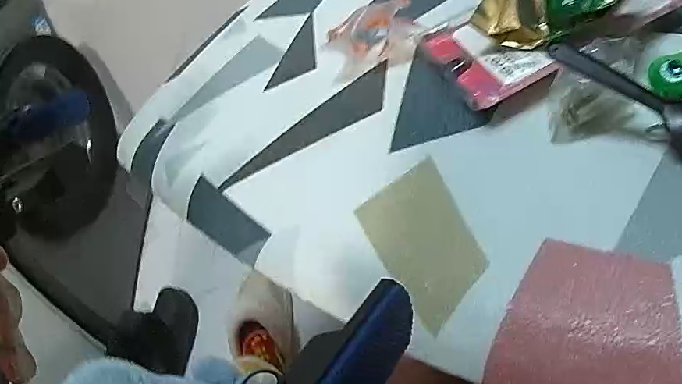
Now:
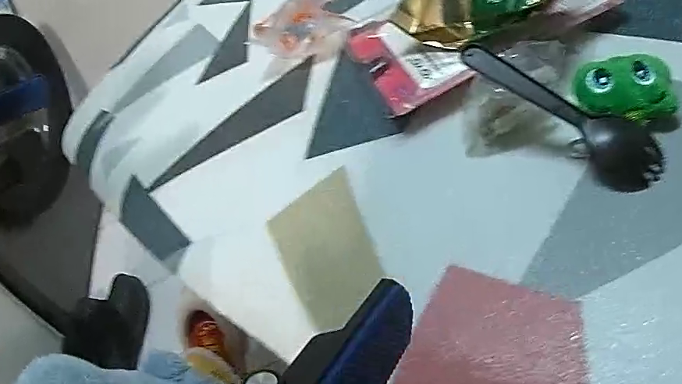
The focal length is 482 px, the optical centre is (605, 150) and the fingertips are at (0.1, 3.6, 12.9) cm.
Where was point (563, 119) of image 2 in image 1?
[645, 105]
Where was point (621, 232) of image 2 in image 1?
out of view
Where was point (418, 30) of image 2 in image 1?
[496, 31]
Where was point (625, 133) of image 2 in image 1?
out of view
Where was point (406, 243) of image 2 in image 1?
[499, 224]
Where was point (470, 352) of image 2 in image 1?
[569, 316]
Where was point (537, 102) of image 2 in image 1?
[621, 90]
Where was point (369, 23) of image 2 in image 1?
[443, 28]
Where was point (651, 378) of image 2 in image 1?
out of view
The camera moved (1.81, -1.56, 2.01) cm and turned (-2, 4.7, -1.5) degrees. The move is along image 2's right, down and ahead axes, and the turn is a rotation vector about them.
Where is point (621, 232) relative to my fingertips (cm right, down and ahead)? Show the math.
Match in image 1: out of view, so can't triangulate
Estimated depth: about 19.0 cm
Right of the camera = (x - centre x) * depth / focal length = (621 - 605) * 19.0 / 482 = 0.6 cm
Down from the camera = (y - centre y) * depth / focal length = (232 - 150) * 19.0 / 482 = 3.2 cm
Offset = (right, down, depth) - fingertips = (0.6, 3.2, 19.0) - (0.1, 3.6, 12.9) = (0.5, -0.4, 6.1) cm
Between the fingers? no
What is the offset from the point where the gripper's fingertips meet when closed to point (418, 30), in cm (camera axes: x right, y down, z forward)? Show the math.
Match in image 1: (496, 31)
Lens distortion: too large to triangulate
Estimated depth: about 24.9 cm
Right of the camera: about -10.5 cm
Down from the camera: about -6.7 cm
Offset = (right, down, depth) - fingertips = (-10.5, -6.7, 24.9) - (0.1, 3.6, 12.9) = (-10.6, -10.3, 12.0) cm
Between the fingers? no
